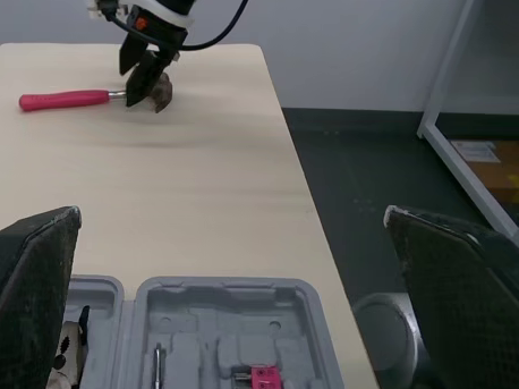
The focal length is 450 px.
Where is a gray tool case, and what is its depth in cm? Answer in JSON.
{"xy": [219, 327], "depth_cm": 28.6}
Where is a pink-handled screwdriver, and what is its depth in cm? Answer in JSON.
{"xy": [77, 98], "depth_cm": 51.6}
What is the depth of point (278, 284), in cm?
29.3
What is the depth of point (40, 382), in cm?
7.5
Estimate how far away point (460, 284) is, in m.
0.074
